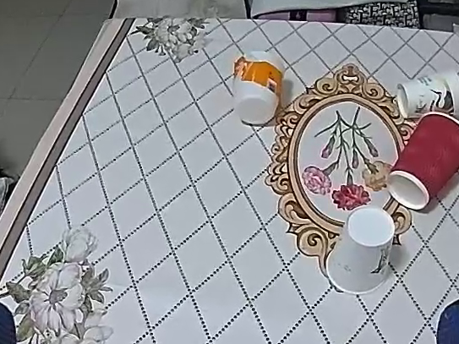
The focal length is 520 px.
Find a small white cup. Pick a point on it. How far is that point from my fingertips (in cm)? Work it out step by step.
Where the fingertips would meet: at (221, 290), depth ≈ 13.1 cm
Small white cup: at (357, 264), depth ≈ 53.4 cm
Forward = object depth − fingertip depth = 53.4 − 13.1 = 40.3 cm
Right of the fingertips ≈ 14.6 cm
Down from the fingertips ≈ 8.2 cm
Distance = √(forward² + right² + down²) = √(40.3² + 14.6² + 8.2²) = 43.6 cm
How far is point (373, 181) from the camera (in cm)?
67.3
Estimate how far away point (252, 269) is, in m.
0.593
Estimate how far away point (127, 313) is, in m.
0.557
